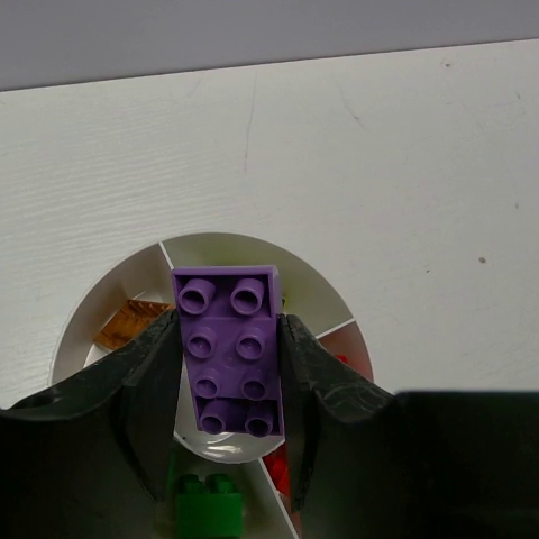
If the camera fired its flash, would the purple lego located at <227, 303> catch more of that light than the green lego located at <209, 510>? yes
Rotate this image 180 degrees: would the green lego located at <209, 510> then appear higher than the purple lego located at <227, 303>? yes
